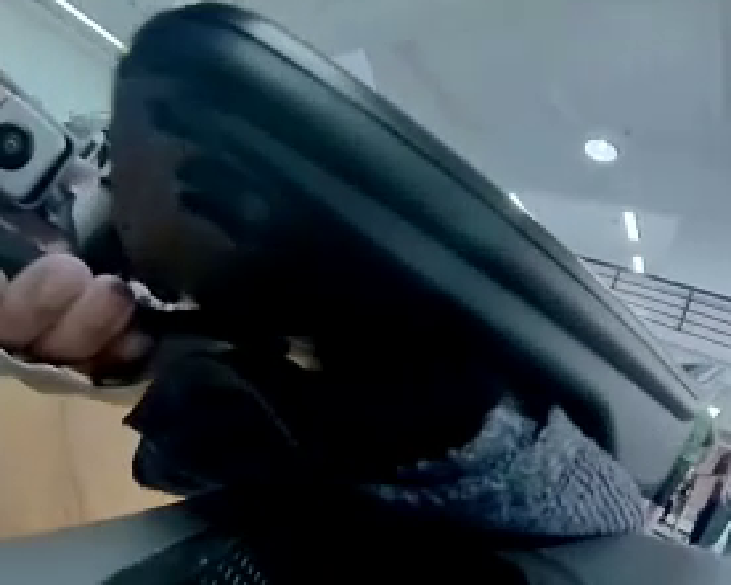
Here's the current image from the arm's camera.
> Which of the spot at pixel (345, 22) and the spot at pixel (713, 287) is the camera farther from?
The spot at pixel (713, 287).
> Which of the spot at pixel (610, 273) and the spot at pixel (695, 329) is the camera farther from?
The spot at pixel (610, 273).
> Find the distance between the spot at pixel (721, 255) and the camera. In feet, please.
Approx. 16.6 ft.
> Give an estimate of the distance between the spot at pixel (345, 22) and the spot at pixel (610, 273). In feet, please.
Approx. 19.5 ft.
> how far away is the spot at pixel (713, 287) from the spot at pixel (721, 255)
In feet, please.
Approx. 1.8 ft.
